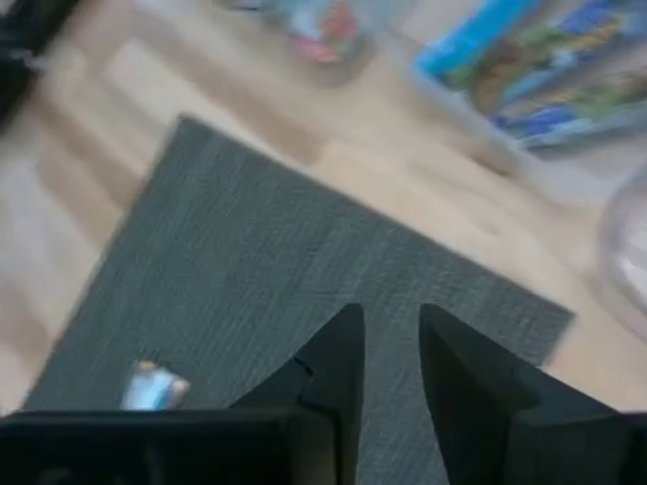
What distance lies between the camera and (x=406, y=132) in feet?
1.045

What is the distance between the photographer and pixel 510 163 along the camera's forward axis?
0.937 feet

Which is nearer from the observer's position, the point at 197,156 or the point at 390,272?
the point at 390,272

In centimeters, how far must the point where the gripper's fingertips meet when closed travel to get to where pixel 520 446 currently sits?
5.5

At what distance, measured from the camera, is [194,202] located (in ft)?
1.254

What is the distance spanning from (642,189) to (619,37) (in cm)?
9.4

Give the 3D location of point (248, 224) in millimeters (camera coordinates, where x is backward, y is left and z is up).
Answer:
(-356, 60, 15)

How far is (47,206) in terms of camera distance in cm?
45.7

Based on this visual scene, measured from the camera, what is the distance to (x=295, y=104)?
361 mm

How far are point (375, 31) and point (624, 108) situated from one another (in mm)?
190

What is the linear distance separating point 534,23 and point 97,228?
40.1cm

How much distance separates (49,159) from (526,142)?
463mm

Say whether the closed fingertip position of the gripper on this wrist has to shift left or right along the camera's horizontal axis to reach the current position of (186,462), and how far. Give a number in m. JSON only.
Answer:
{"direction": "left", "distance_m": 0.028}

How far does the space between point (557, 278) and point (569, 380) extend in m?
0.062

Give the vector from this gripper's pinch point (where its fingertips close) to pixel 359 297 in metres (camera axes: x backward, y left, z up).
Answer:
(-0.202, -0.009, -0.020)

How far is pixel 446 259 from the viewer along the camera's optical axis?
29.1 cm

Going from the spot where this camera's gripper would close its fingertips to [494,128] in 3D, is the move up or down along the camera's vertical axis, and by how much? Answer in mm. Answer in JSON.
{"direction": "up", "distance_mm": 91}

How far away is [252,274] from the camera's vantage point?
34.7cm

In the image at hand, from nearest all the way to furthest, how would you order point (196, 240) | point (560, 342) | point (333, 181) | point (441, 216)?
point (560, 342), point (441, 216), point (333, 181), point (196, 240)

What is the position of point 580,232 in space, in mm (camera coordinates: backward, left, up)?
(-262, -161, 6)

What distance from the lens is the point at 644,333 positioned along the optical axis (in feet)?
0.783

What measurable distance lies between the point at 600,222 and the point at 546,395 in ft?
0.803

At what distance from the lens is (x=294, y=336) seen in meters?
0.323

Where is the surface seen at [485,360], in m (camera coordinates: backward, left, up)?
(-0.072, -0.028, -0.020)

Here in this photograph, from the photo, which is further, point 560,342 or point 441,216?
point 441,216

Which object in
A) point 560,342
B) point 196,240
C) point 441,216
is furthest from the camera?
point 196,240

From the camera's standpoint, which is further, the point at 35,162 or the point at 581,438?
the point at 35,162
